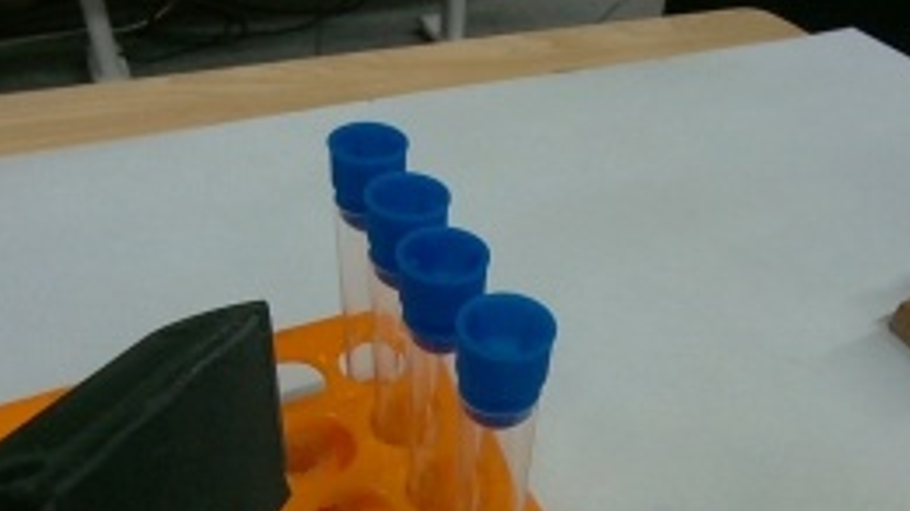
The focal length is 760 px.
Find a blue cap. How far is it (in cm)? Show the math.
Position in the image: (505, 323)
Endpoints: (505, 295), (505, 425)
Apparent size = 425 - 295 = 130 px
Physical size: about 2.2 cm
Distance from the camera = focal length * physical size / apparent size = 760 * 2.2 / 130 = 12.9 cm
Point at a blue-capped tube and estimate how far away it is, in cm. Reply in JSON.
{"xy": [365, 145], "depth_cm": 15.9}
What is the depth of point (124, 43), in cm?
165.9
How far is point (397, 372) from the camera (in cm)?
17.3
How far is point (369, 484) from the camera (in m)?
0.175
